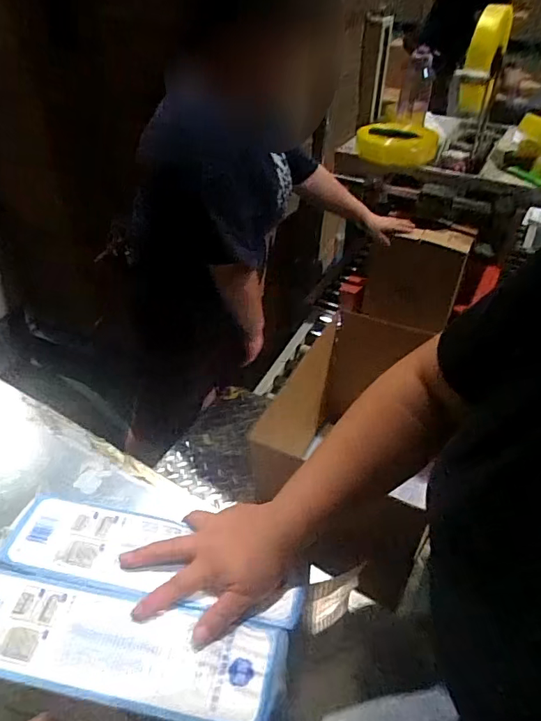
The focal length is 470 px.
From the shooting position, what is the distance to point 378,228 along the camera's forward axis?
1.33 metres

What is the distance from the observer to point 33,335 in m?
1.97

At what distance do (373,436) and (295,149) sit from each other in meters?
1.54

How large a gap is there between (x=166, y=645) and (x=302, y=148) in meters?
1.70

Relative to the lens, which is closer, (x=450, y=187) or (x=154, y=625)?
(x=154, y=625)

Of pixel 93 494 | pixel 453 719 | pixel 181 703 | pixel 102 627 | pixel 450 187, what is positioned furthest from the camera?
pixel 450 187

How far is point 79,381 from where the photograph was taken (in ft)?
6.64

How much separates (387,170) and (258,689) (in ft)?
4.43

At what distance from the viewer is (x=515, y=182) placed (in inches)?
49.51

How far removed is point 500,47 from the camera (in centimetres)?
124.2

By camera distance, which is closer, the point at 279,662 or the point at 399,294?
the point at 279,662

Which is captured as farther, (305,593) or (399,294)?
(399,294)

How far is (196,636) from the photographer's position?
43.6 centimetres

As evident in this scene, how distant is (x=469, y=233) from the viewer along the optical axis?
1294mm

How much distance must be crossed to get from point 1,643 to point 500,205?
1.37 m

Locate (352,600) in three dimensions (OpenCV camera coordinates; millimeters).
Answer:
(104, 306, 604)

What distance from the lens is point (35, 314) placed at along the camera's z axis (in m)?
1.95

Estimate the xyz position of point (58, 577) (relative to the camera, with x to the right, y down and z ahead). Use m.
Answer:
(-0.216, 0.221, 0.483)

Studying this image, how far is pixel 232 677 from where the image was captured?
1.360ft

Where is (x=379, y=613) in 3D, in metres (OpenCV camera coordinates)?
(0.136, 0.316, 0.592)

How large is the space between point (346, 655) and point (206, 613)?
0.22m

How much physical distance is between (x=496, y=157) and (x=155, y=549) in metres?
1.40

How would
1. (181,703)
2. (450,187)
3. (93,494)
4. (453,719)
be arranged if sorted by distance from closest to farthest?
(181,703), (453,719), (93,494), (450,187)
